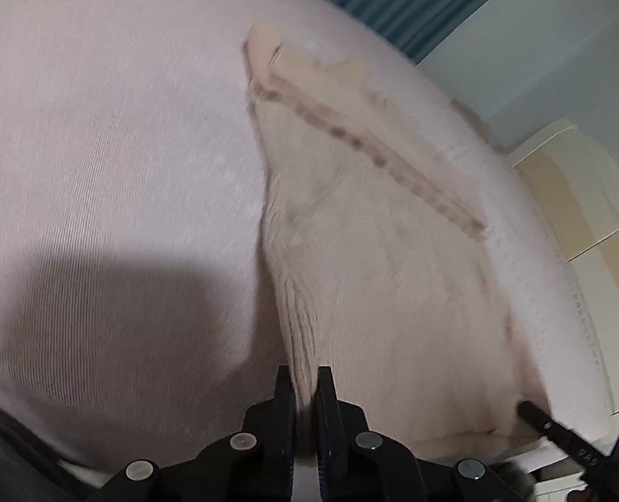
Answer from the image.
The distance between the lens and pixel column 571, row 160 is 1446 mm.
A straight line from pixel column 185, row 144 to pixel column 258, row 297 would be 110 mm long.
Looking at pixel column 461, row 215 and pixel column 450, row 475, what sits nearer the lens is pixel column 450, row 475.
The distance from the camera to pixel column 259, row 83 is 290 mm.
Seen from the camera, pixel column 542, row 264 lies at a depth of 824 mm.
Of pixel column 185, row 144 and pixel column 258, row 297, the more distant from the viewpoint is pixel column 185, row 144.
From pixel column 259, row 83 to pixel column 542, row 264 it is 928 mm.
